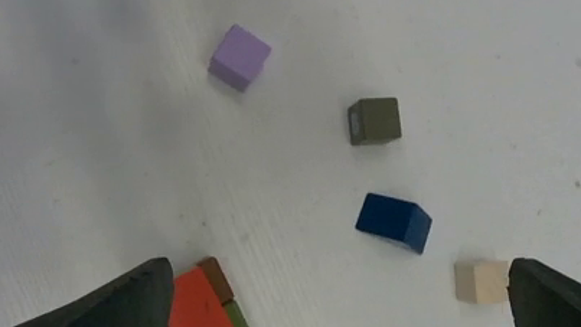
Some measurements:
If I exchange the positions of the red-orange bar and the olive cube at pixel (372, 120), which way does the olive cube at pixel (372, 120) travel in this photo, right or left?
Left
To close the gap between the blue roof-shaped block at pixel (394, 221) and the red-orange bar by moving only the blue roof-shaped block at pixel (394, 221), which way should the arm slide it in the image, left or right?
Left
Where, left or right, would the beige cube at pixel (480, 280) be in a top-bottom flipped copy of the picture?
Right
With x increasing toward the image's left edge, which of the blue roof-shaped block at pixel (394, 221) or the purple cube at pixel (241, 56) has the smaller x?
The blue roof-shaped block
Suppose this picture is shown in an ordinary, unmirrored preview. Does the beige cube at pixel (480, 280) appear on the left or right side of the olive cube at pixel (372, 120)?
Right
